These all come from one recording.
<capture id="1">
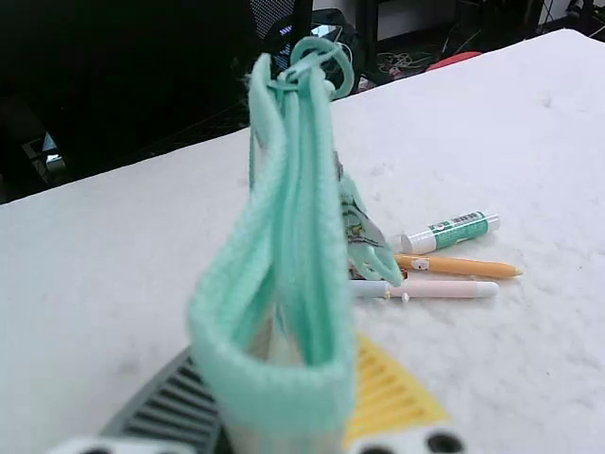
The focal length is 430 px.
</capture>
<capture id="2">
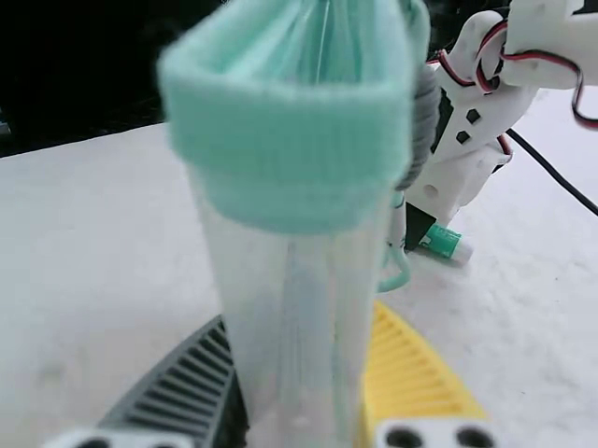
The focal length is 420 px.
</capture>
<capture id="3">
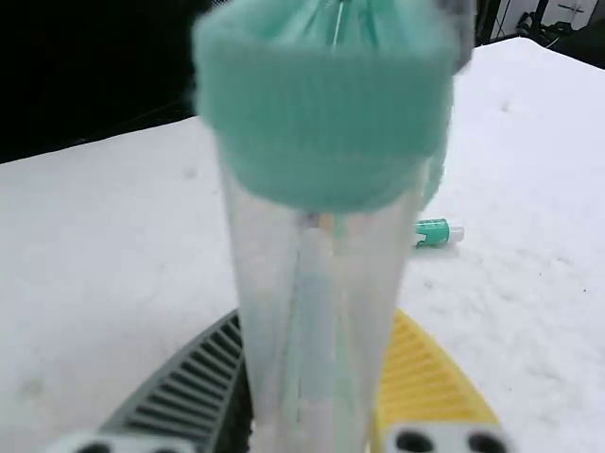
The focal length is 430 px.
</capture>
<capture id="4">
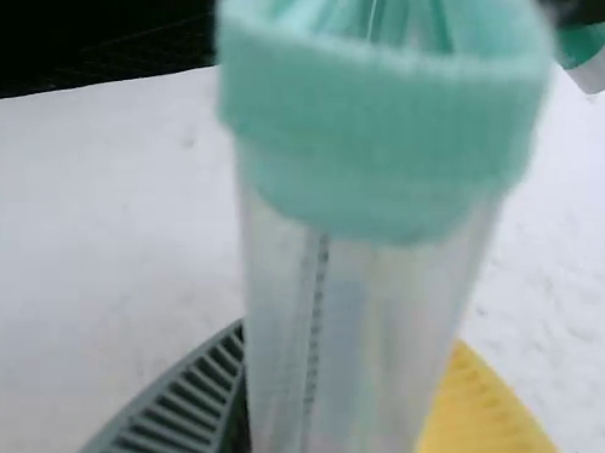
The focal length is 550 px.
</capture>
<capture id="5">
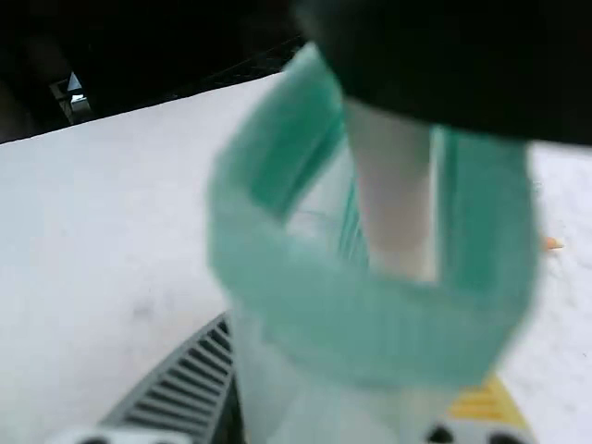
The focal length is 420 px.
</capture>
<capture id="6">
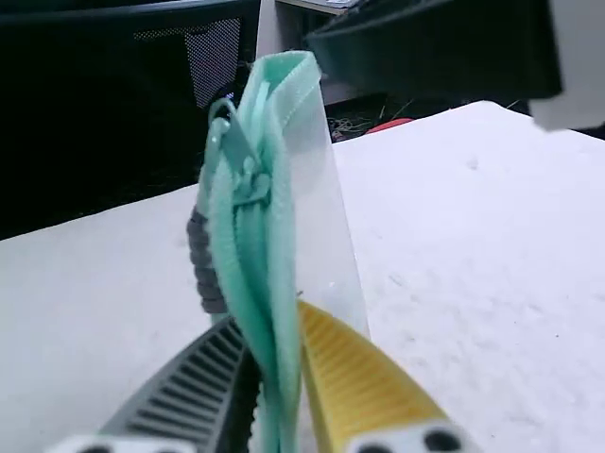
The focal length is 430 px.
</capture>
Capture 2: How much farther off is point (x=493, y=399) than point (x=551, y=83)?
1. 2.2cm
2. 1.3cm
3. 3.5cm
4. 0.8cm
3. 3.5cm
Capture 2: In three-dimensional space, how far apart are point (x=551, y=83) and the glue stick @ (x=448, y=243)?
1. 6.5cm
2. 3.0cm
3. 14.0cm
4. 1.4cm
3. 14.0cm
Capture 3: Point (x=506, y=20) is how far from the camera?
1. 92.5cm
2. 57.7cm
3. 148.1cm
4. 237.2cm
4. 237.2cm
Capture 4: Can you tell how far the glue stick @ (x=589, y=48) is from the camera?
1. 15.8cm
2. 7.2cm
1. 15.8cm
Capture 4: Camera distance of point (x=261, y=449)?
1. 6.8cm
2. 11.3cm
2. 11.3cm
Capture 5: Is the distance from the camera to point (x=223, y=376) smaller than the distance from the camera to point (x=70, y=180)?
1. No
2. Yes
2. Yes
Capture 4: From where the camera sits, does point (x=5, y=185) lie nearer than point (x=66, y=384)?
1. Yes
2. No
2. No
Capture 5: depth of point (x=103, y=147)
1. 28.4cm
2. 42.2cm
2. 42.2cm
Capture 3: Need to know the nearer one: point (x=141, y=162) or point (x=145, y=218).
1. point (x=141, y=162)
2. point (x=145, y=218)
2. point (x=145, y=218)
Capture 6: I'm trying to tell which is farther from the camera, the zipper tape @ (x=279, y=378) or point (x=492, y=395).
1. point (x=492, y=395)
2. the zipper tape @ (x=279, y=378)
1. point (x=492, y=395)
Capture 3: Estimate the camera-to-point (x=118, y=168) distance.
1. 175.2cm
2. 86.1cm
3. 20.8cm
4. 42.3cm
4. 42.3cm
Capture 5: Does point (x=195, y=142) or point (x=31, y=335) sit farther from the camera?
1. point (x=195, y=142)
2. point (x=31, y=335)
1. point (x=195, y=142)
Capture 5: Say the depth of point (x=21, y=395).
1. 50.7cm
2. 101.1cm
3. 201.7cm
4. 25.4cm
4. 25.4cm
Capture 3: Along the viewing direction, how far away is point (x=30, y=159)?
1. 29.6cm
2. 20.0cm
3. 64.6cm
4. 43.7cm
4. 43.7cm
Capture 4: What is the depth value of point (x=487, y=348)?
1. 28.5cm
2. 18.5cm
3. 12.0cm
1. 28.5cm
